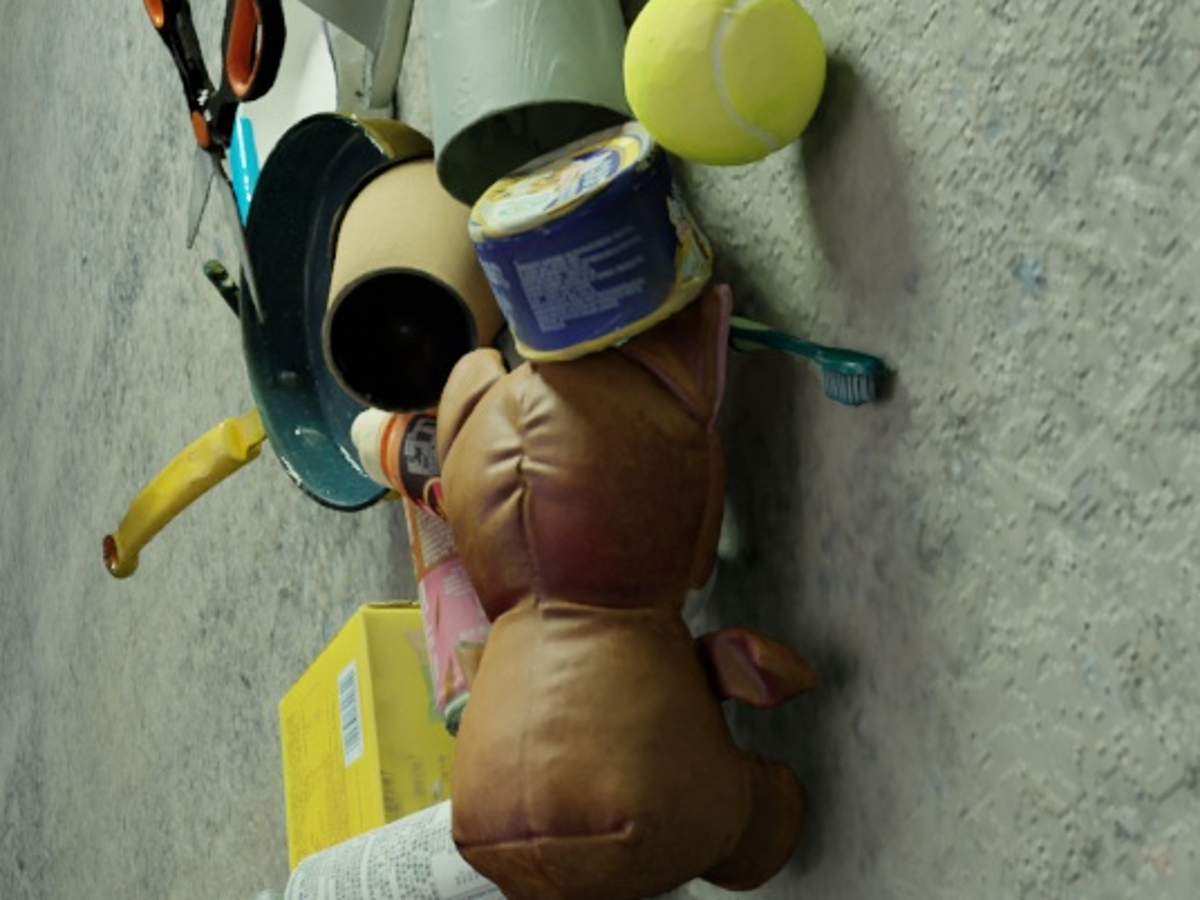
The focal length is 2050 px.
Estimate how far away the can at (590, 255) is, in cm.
71.5
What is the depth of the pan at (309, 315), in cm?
106.7
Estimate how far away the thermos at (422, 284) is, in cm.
85.3
